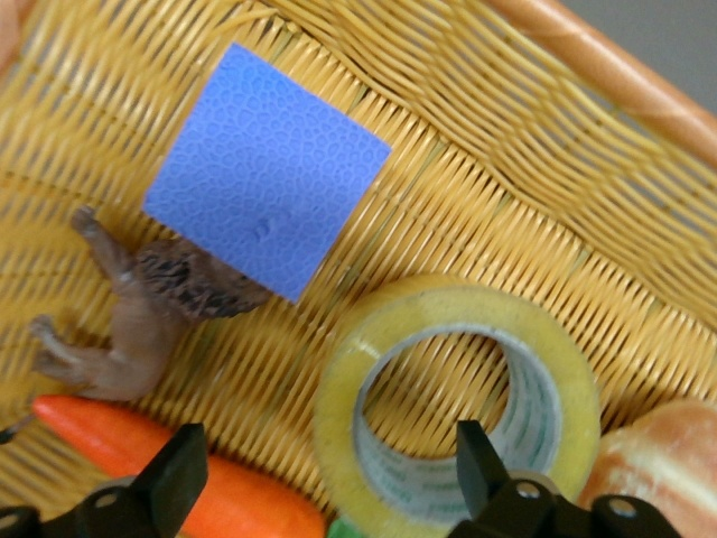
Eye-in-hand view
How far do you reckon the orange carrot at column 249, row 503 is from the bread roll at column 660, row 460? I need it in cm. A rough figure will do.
18 centimetres
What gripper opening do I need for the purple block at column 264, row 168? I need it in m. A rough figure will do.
0.06 metres
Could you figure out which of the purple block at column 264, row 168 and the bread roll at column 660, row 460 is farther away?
The bread roll
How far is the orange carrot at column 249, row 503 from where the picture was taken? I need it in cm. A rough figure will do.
19 centimetres
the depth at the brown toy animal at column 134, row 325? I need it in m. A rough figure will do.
0.18 metres
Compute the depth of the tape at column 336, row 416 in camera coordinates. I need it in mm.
163 millimetres
